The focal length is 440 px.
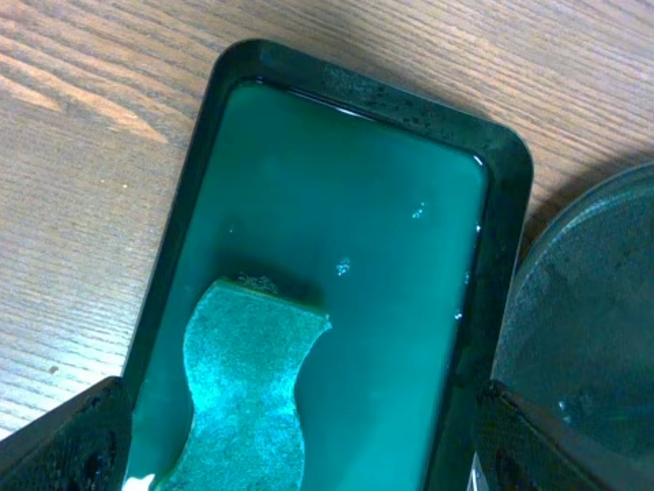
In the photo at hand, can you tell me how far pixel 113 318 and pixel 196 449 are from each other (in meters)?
0.084

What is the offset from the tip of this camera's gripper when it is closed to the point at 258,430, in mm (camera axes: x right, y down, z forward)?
(-29, 60, 127)

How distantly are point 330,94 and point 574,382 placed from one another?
24.4 cm

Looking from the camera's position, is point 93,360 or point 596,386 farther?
point 596,386

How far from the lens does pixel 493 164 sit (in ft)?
0.923

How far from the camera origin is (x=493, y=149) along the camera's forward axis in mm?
272

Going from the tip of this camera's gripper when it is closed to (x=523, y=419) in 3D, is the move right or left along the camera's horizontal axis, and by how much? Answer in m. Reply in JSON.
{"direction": "right", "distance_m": 0.040}

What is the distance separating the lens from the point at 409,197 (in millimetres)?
279

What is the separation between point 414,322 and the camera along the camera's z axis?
0.275 metres

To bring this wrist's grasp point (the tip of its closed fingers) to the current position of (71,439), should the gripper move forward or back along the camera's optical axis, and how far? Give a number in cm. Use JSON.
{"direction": "back", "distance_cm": 2.5}

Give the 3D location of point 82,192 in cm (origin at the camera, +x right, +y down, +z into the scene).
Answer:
(-13.7, -2.9, 23.8)

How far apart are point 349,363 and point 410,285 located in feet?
0.198

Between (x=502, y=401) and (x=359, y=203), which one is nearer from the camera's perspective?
(x=502, y=401)

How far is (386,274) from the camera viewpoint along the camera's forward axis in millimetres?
273

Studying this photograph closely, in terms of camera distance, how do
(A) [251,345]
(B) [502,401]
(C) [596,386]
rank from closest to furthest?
(B) [502,401], (A) [251,345], (C) [596,386]

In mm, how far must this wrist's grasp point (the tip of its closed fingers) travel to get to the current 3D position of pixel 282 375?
138

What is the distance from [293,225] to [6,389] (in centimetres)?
17.8

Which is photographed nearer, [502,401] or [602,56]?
[502,401]

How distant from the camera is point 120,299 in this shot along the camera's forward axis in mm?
240

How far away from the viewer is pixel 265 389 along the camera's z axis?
0.738 ft

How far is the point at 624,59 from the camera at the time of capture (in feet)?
1.085

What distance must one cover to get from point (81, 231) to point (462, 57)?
263 millimetres

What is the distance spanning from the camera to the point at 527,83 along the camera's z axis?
1.018 feet

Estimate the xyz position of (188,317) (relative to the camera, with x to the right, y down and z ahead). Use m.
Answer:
(-0.077, 0.040, 0.243)

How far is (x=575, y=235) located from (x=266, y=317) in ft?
0.716

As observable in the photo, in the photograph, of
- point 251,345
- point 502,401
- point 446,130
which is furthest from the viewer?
point 446,130

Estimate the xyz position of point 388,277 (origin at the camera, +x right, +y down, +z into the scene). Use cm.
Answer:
(3.7, 2.0, 27.3)
